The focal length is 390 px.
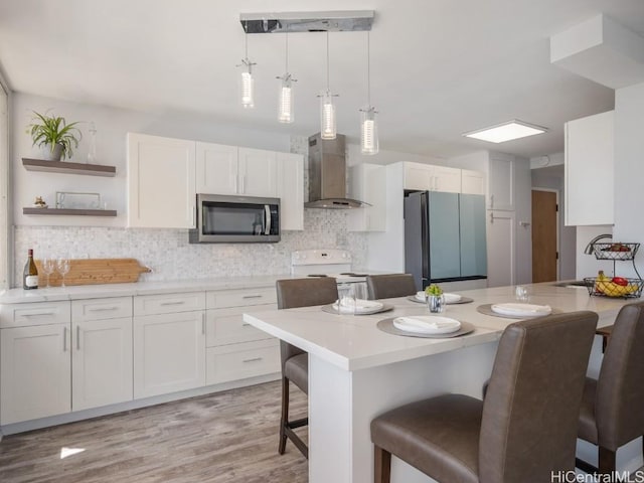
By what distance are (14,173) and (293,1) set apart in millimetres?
2563

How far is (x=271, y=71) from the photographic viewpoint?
2.64 metres

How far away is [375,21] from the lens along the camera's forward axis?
2.04 m

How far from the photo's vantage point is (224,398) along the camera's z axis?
308cm

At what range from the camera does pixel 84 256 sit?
318 cm

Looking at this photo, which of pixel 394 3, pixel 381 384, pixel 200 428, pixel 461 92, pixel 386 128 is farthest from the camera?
pixel 386 128

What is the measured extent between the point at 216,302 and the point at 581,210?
2969 millimetres

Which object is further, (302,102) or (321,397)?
(302,102)

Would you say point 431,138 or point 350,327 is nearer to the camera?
point 350,327

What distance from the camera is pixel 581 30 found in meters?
2.09

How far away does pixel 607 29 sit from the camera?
6.67 feet

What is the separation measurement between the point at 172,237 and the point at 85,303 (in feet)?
3.37

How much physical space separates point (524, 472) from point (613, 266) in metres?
2.42

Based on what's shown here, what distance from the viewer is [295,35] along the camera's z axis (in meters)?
2.18

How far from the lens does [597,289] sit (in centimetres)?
233

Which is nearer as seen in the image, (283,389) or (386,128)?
(283,389)

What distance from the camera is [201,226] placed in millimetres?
3332

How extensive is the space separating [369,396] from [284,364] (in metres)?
0.85

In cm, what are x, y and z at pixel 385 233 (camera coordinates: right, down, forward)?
(74, -9, 445)

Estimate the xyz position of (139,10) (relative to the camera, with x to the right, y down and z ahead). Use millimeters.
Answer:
(-926, -1171, 1954)

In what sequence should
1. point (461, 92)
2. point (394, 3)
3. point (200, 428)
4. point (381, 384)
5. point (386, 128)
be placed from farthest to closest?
point (386, 128)
point (461, 92)
point (200, 428)
point (394, 3)
point (381, 384)

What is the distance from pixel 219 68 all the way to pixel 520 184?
4.38 metres

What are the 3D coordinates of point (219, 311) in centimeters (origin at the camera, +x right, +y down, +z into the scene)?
(-84, 58, 319)
